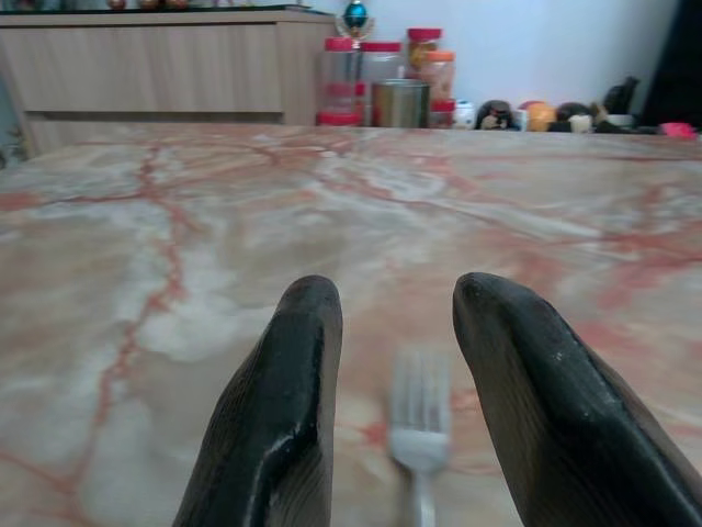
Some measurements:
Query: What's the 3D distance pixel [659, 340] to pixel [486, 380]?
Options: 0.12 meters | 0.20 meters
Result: 0.20 meters
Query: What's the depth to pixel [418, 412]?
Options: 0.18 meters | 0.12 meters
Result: 0.18 meters
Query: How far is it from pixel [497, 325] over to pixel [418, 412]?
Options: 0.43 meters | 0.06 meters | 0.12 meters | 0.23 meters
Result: 0.12 meters
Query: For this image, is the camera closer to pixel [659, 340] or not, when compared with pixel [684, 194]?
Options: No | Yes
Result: Yes
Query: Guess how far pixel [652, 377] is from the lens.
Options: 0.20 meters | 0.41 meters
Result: 0.20 meters
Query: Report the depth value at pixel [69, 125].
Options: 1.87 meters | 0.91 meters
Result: 0.91 meters
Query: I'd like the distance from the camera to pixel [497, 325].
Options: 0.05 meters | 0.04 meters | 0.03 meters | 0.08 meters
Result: 0.08 meters
